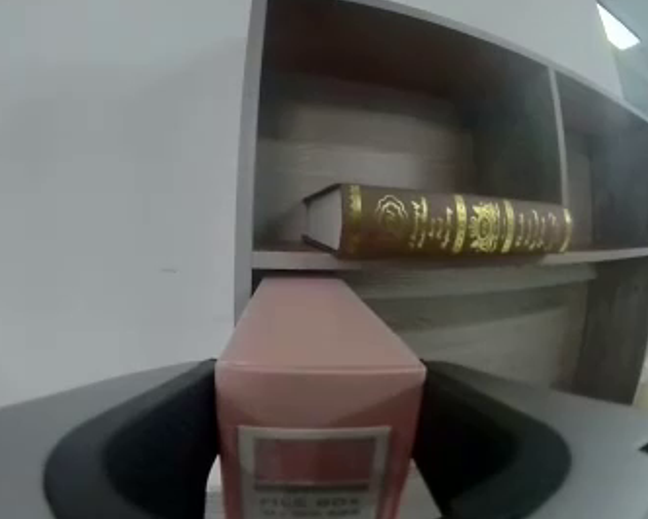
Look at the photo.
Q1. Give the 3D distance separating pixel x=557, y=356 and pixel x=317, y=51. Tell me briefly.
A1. Best guess: 61.6 centimetres.

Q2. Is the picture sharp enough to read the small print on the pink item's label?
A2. No, the image is soft and the smallest print on the label is too blurry to read.

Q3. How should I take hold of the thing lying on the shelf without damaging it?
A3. Grip it firmly by the spine, keeping the covers closed

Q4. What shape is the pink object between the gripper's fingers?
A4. A rectangular box

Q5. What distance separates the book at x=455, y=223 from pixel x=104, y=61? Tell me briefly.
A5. Around 42.3 centimetres.

